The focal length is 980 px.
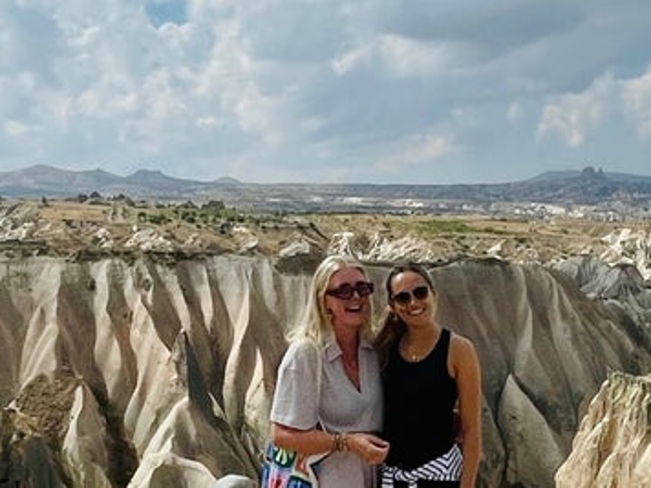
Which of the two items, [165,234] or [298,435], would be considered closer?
[298,435]

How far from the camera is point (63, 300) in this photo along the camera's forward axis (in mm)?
36627

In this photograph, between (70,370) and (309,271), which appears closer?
(70,370)

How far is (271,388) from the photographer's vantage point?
34.4 meters

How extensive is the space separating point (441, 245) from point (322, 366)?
72707 mm

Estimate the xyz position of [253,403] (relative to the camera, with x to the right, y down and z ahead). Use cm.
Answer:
(-243, 540, 3377)

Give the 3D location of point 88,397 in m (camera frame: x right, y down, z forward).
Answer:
(-7.32, 4.78, 31.39)

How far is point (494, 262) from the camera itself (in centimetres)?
4235

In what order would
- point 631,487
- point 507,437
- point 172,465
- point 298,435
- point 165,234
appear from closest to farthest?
point 298,435 < point 172,465 < point 631,487 < point 507,437 < point 165,234

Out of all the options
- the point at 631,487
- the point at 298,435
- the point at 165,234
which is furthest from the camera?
the point at 165,234

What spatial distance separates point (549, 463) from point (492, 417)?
258 centimetres

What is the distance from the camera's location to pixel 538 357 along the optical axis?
38647 millimetres

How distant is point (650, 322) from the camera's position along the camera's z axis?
47197 mm

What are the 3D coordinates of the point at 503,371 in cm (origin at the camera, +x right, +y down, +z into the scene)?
(698, 502, 3816)

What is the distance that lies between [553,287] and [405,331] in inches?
1512

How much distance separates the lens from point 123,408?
33.3m

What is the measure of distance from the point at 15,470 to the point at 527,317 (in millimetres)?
23373

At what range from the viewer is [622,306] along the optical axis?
4747 centimetres

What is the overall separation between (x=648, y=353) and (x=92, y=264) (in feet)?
79.0

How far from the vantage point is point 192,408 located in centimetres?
2939

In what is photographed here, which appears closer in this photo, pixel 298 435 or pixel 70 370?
pixel 298 435

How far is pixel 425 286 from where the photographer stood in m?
4.87

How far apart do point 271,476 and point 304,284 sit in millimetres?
34726
